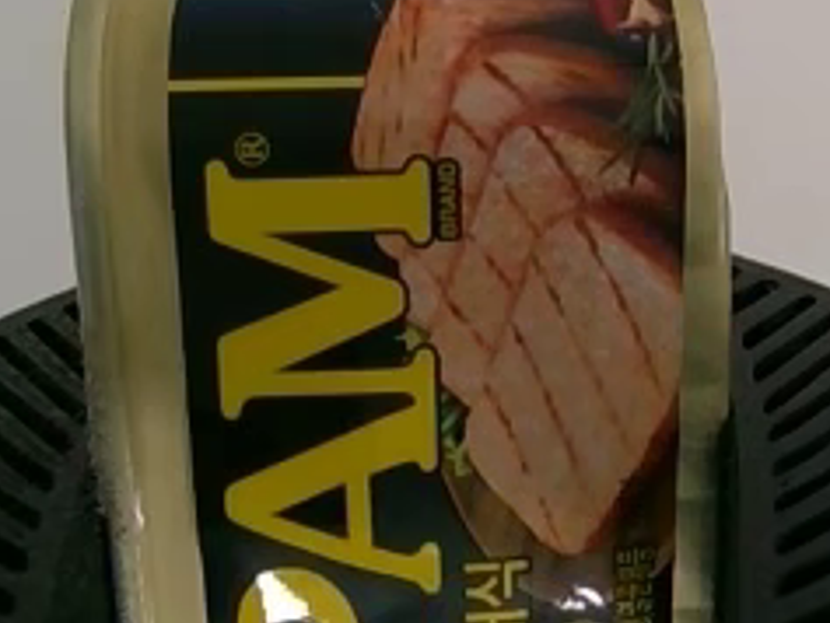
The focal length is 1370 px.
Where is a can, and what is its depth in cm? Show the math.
Pixel: (404, 208)
Endpoints: (101, 481), (719, 431)
Apparent size = √((719 - 101)² + (481 - 431)²) = 620 px
True size ≈ 4.7 cm
Distance from the camera = focal length · true size / apparent size = 1370 · 4.7 / 620 = 10.4 cm
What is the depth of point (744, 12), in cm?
28.5
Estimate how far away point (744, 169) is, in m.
0.296
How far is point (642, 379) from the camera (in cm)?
10.4
